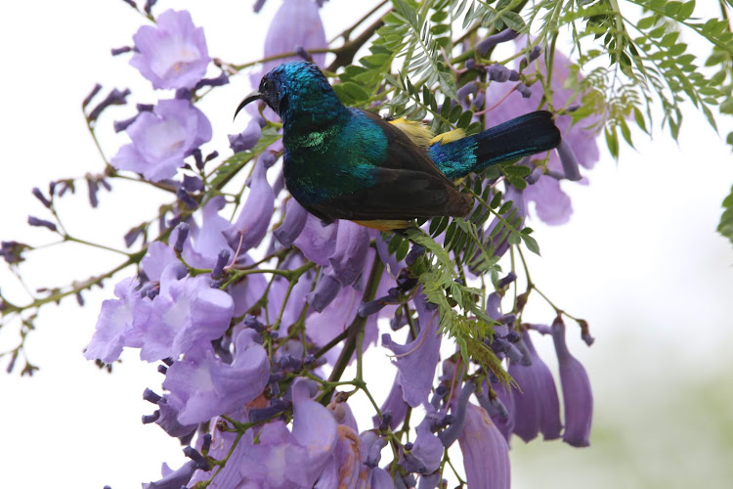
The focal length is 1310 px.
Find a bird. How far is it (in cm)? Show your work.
Location: (381, 155)
Edges: (235, 116), (554, 146)
Size in the image = sqrt((554 - 235)^2 + (146 - 116)^2) = 320 px
Real size ≈ 10.5 cm
Depth = focal length * real size / size in the image = 1310 * 10.5 / 320 = 43.0 cm
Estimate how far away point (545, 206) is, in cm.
54.2
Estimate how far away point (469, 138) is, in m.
0.436
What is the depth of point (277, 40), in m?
0.512
